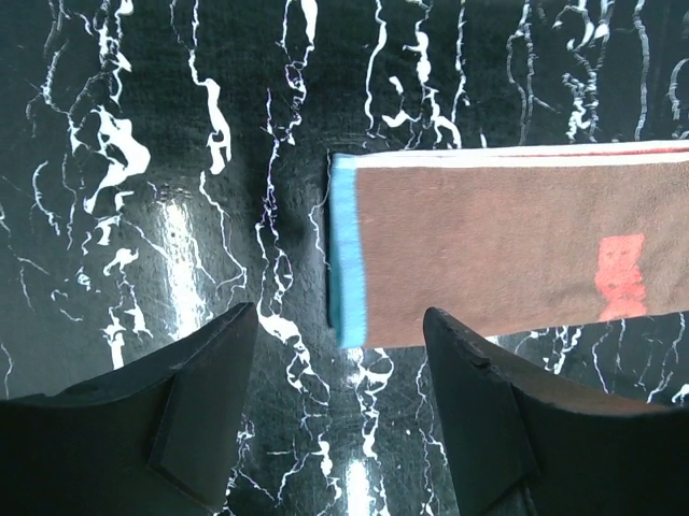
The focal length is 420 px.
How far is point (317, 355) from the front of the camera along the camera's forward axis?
28.3 centimetres

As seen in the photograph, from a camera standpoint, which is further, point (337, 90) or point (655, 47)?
point (655, 47)

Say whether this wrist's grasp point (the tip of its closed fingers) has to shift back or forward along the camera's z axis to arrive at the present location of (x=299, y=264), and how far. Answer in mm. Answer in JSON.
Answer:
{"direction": "forward", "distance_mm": 118}

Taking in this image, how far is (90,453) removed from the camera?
0.06 metres

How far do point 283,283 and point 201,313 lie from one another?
0.05 metres

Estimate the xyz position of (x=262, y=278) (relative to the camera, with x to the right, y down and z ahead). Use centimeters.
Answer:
(-5.3, 1.1, 26.4)

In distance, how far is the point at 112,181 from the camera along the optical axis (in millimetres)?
235

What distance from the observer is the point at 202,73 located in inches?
9.15

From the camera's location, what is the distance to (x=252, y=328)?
0.15 metres

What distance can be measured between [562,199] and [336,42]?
18.5 centimetres

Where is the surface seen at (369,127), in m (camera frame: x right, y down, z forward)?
(0.015, -0.083, 0.257)

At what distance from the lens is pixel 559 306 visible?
1.014 ft

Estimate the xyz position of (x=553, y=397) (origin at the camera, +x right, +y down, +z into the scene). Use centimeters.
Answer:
(3.5, 2.3, 6.9)

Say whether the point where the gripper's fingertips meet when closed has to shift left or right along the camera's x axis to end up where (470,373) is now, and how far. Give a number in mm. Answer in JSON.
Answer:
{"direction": "right", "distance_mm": 30}

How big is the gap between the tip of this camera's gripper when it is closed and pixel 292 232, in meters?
0.12

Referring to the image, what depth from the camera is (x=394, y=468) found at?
1.041 feet

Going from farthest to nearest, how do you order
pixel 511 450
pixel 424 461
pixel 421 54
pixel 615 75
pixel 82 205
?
pixel 424 461 > pixel 615 75 > pixel 421 54 > pixel 82 205 > pixel 511 450

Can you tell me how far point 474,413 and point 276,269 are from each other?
7.45 inches

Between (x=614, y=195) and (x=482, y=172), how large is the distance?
106 mm

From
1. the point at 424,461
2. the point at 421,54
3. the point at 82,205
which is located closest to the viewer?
the point at 82,205

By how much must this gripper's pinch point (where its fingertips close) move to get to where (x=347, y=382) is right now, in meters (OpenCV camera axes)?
(0.003, 0.065, 0.143)

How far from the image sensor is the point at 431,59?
256 millimetres

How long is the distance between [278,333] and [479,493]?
0.20 meters

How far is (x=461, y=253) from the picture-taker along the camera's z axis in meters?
0.28

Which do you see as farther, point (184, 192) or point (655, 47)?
point (655, 47)

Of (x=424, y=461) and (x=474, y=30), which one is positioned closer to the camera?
(x=474, y=30)

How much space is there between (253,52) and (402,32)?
89 millimetres
